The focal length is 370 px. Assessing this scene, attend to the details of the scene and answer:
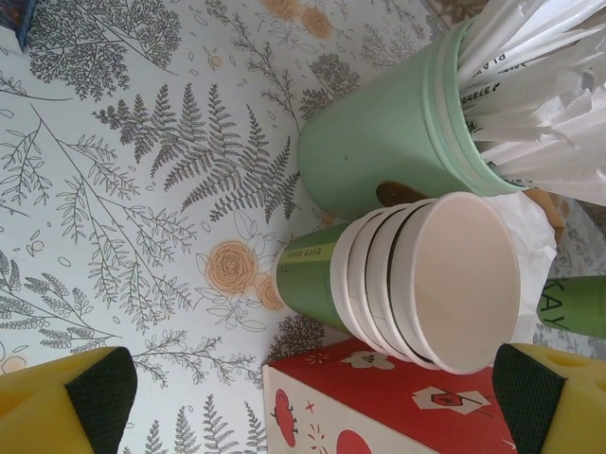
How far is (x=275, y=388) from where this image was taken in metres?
0.27

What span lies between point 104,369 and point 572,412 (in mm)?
96

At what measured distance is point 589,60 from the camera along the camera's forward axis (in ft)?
0.46

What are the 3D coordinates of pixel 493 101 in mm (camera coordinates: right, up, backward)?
(93, 63, -182)

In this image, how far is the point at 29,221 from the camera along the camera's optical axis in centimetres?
21.4

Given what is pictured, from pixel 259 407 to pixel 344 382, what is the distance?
85mm

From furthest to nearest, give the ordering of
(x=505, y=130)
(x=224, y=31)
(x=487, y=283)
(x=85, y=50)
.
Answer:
(x=224, y=31) > (x=85, y=50) > (x=487, y=283) > (x=505, y=130)

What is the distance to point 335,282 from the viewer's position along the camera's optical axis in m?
0.20

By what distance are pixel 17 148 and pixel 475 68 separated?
10.17 inches

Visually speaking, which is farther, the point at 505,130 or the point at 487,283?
the point at 487,283

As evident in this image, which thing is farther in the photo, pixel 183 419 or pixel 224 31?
pixel 224 31

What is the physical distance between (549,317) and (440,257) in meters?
0.35

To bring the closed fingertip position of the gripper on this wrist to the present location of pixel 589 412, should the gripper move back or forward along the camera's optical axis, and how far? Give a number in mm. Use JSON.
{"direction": "back", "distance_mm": 30}

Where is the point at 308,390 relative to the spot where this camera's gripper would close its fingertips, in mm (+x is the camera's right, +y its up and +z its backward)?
(-1, -69, -139)

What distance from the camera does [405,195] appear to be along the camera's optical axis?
0.819 ft

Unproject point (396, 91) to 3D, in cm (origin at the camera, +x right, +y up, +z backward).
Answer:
(5.5, 8.4, -22.6)

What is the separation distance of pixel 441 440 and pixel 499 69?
223 millimetres

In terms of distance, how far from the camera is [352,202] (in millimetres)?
294

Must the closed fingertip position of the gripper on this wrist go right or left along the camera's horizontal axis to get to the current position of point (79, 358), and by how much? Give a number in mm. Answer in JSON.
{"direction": "left", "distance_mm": 54}

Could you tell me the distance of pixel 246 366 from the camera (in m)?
0.28

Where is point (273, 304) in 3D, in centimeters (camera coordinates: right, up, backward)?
(-2.6, -6.1, -29.5)

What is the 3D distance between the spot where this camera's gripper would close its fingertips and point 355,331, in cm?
11.5

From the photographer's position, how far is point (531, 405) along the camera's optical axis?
79mm

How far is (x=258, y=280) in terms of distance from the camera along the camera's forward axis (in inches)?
11.38

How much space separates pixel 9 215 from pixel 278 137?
0.19 m

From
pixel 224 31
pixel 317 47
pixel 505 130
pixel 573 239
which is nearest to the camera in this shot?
pixel 505 130
